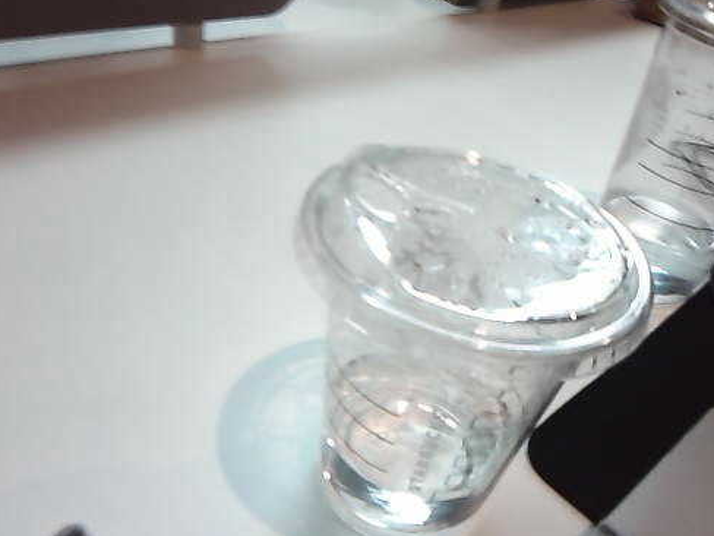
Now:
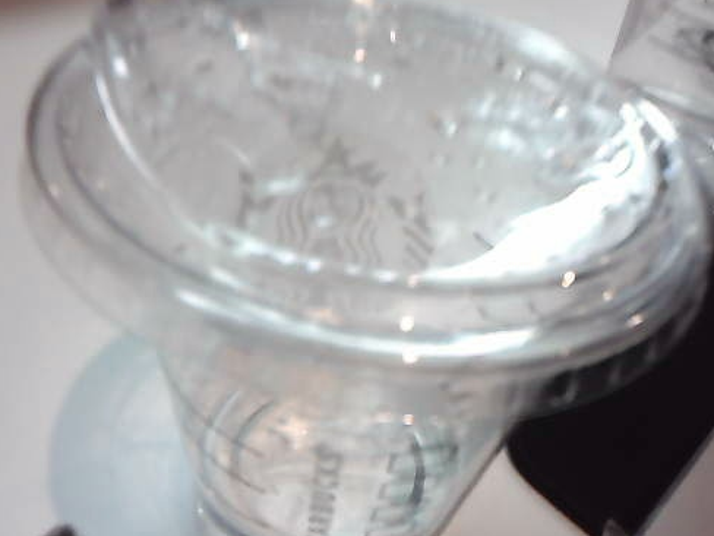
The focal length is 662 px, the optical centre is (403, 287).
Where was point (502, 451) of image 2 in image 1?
[524, 457]
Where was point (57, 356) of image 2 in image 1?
[212, 371]
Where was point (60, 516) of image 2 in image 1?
[227, 475]
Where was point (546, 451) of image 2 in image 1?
[556, 457]
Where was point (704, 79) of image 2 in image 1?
[680, 193]
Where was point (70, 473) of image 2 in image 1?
[231, 449]
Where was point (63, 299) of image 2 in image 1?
[211, 332]
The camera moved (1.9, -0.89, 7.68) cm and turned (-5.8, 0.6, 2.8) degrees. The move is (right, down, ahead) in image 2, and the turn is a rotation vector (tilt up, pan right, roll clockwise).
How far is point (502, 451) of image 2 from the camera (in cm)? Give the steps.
Match in image 1: (524, 457)
Lens distortion: small
Corrected for the turn = (524, 457) rotated by (5.8, -0.6, -2.8) degrees = (521, 381)
Shift in y = 381 - 451 = -70 px
Pixels from centre = 381 - 287 = 94 px
Depth = (focal length × move down - pixels from centre × move ahead) / shift = (662 × (-0.89) - 94 × 7.68) / (-70) = (-589.18 - 721.92) / (-70) = -1311.1 / (-70) = 18.7 cm
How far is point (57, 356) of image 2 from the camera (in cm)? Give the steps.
Match in image 1: (212, 371)
Lens distortion: small
Corrected for the turn = (212, 371) rotated by (5.8, -0.6, -2.8) degrees = (209, 313)
Shift in x = 209 - 57 = 152 px
Pixels from centre = 209 - 403 = -194 px
Depth = (focal length × move right - pixels from centre × move ahead) / shift = (662 × 1.9 - (-194) × 7.68) / 152 = (1257.8 - (-1489.92)) / 152 = 2747.72 / 152 = 18.1 cm
